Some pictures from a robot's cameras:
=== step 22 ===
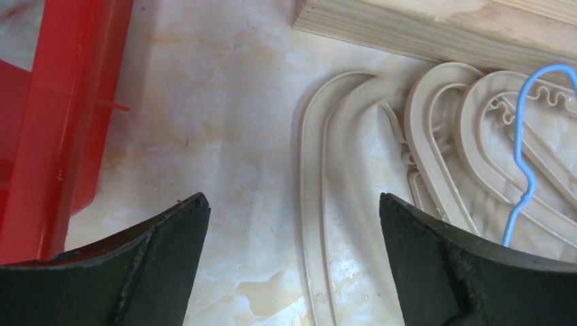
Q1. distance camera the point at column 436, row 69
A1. Somewhere near 185 millimetres.

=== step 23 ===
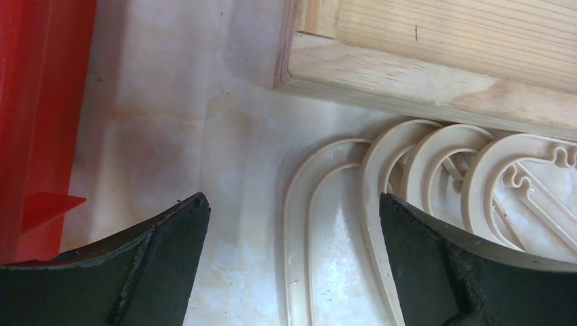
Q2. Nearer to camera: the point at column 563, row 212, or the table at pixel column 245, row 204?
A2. The table at pixel column 245, row 204 is in front.

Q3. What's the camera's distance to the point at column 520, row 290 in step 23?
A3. The camera is 56 millimetres from the point at column 520, row 290 in step 23.

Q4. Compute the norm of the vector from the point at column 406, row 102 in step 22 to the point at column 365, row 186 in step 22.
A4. Close to 60 millimetres.

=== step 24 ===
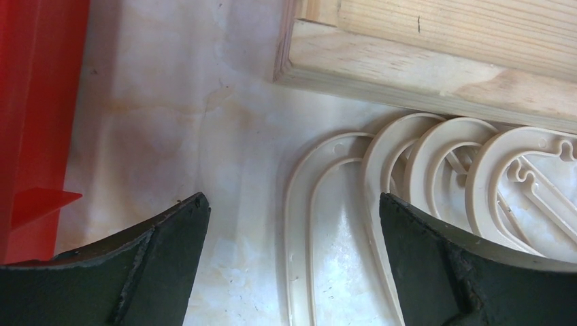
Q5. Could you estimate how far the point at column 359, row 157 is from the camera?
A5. Around 165 millimetres.

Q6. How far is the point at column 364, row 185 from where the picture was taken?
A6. 165 millimetres from the camera.

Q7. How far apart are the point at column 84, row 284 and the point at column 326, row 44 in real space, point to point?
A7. Approximately 97 millimetres.

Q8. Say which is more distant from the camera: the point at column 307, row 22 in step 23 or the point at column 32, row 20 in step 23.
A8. I'd go with the point at column 307, row 22 in step 23.

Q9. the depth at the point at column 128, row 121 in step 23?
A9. The point at column 128, row 121 in step 23 sits about 144 millimetres away.

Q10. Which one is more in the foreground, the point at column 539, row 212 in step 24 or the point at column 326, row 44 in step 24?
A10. Pretty sure it's the point at column 326, row 44 in step 24.

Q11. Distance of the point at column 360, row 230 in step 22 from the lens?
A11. 197 millimetres from the camera.

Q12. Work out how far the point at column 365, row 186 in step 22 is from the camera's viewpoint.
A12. I'd say 195 millimetres.

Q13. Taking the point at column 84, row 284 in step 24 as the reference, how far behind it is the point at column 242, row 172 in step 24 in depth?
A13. Close to 93 millimetres.

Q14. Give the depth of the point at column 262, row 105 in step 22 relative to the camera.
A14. The depth is 178 millimetres.

